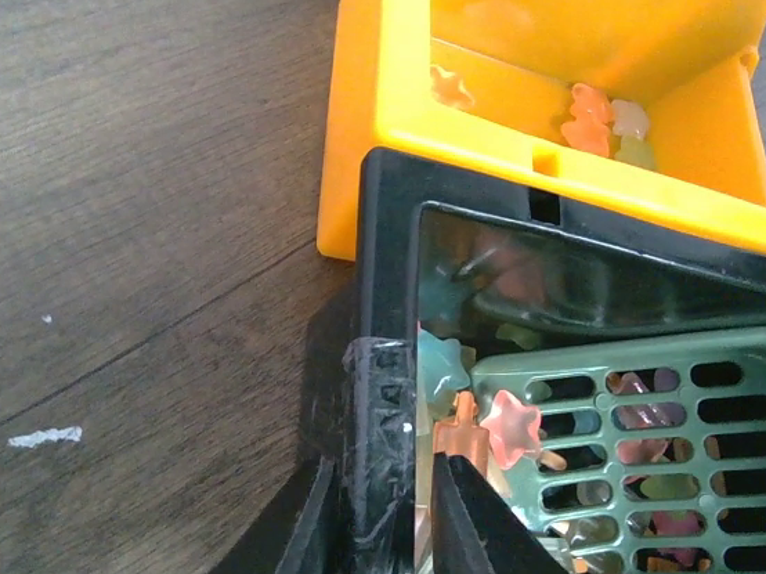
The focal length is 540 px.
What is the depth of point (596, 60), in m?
0.218
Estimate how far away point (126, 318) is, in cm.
14.3
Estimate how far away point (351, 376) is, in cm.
8.2
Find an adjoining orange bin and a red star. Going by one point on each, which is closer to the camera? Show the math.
Adjoining orange bin: at (462, 51), depth ~ 21.1 cm
Red star: at (510, 422), depth ~ 15.2 cm
Depths: 15.2 < 21.1
Answer: red star
